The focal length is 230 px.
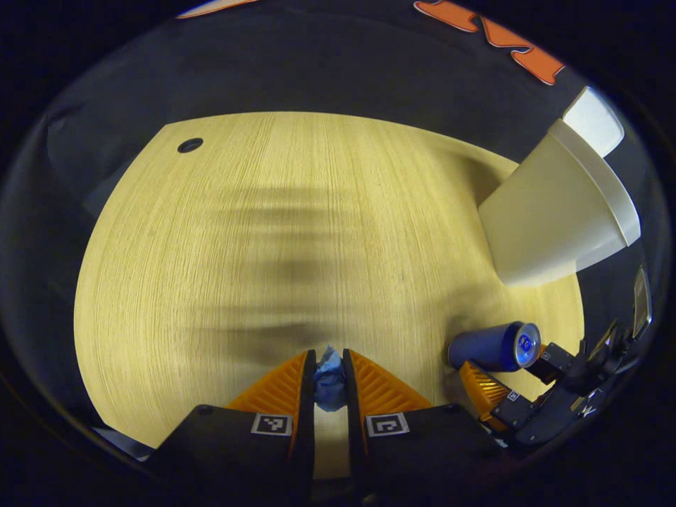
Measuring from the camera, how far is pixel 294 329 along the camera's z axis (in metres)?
0.178

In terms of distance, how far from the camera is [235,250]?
20.3 centimetres

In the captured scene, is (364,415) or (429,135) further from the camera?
(429,135)

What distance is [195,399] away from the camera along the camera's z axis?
0.129m

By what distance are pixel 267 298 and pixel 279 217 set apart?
9.7 cm

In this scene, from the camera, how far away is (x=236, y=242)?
20.7cm

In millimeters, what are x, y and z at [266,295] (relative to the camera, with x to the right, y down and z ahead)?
(-63, 42, 188)

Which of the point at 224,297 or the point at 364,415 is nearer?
the point at 364,415

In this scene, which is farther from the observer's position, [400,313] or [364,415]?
[400,313]

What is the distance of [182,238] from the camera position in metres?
0.198

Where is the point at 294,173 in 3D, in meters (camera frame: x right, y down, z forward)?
(-0.052, -0.112, 0.257)

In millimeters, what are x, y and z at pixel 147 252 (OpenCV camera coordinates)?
(-208, -3, 182)

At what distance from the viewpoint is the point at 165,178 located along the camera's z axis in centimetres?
22.8

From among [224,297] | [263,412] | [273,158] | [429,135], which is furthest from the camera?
[429,135]

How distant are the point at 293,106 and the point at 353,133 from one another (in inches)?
5.21

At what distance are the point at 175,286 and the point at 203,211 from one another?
3.92 inches

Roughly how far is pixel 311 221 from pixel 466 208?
22.7cm

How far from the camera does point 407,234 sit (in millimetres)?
244

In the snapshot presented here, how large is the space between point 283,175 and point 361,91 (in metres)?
0.255

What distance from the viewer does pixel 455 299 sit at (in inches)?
8.52

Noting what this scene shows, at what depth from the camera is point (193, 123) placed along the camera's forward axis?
289 mm

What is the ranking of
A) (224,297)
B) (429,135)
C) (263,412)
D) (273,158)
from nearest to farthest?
(263,412) → (224,297) → (273,158) → (429,135)

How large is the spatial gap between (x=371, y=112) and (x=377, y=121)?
0.024m
